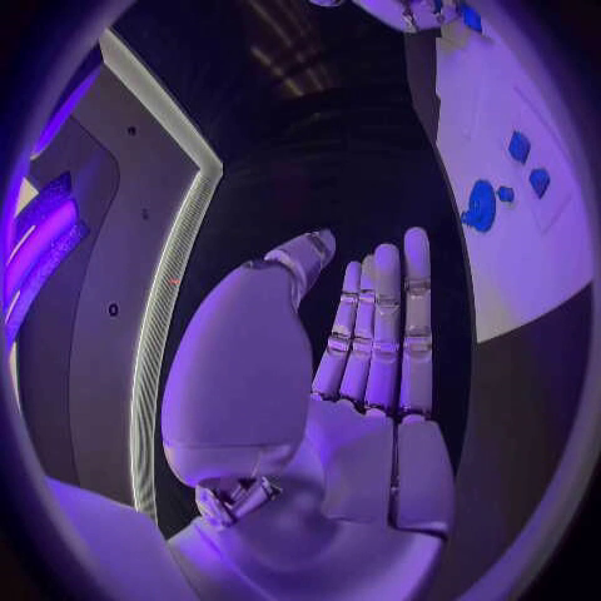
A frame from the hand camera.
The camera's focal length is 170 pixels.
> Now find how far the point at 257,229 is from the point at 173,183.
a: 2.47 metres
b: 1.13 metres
b: 1.13 metres
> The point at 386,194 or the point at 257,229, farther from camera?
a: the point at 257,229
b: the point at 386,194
a: the point at 257,229
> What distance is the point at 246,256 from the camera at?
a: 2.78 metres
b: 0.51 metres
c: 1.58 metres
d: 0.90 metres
d: 0.90 metres
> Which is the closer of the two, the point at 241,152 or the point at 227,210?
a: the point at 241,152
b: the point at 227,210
b: the point at 227,210
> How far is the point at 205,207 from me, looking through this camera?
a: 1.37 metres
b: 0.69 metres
a: 1.37 metres
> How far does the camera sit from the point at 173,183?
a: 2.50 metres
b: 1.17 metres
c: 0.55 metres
b: 1.17 metres
